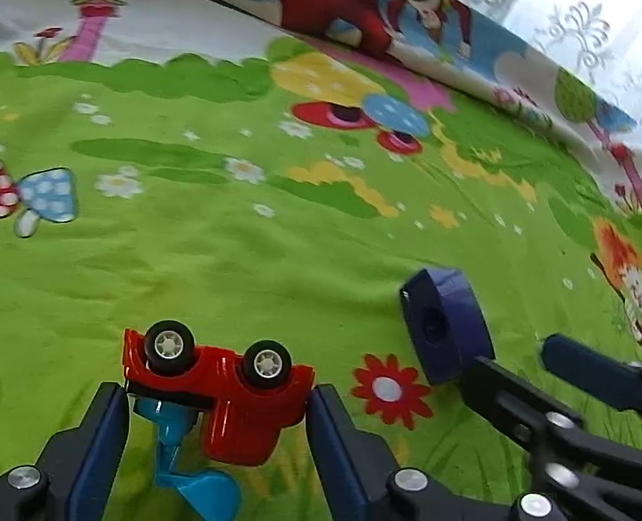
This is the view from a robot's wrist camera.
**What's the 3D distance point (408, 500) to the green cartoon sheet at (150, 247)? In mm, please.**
Straight line: 144 millimeters.

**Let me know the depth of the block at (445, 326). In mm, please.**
The block at (445, 326) sits about 187 millimeters away.

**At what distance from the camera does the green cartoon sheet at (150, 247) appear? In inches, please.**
The camera is 7 inches from the green cartoon sheet at (150, 247).

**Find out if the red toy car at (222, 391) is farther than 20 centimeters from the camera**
No.

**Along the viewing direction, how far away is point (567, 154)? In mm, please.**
Depth: 442 millimeters.

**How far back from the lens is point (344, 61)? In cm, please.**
About 33 centimeters from the camera.

